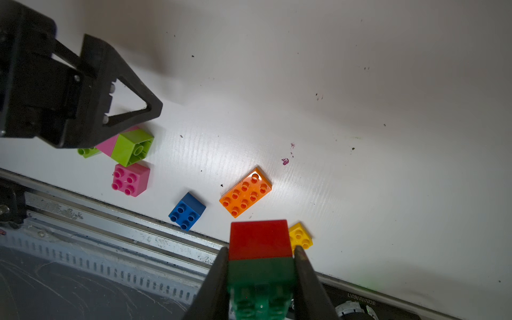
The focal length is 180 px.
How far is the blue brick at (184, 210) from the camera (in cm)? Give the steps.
True size ≈ 3.0 cm
Edge pixels: (177, 204), (196, 220)
Size in pixels = √((196 − 177)² + (220 − 204)²) = 25 px
Distance = focal length × true size / size in pixels = 180 × 3.0 / 25 = 21.6 cm
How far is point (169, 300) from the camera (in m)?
0.29
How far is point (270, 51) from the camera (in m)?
0.19
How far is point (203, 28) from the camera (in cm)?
19.0
